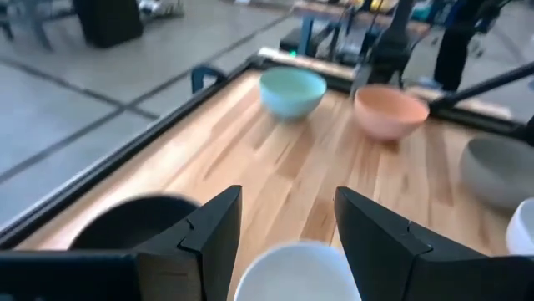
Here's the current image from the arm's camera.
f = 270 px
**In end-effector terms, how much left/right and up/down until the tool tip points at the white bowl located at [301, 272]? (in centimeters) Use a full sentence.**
The gripper is lined up with the white bowl located at [301, 272] once it moves 2.6 cm right and 17.1 cm down.

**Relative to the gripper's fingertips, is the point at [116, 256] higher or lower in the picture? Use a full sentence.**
The point at [116, 256] is lower in the picture.

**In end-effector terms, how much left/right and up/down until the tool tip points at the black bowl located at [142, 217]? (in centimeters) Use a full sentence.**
The gripper is lined up with the black bowl located at [142, 217] once it moves 16.4 cm left and 12.9 cm down.

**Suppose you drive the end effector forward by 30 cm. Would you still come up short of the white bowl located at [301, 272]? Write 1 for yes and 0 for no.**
0

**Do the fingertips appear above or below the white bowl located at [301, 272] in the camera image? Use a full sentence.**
In the camera image, the fingertips are above the white bowl located at [301, 272].

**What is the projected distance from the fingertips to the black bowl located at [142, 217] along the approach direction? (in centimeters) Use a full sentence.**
Only counting the approach direction, the black bowl located at [142, 217] is forward of the fingertip plane by 18.2 cm.

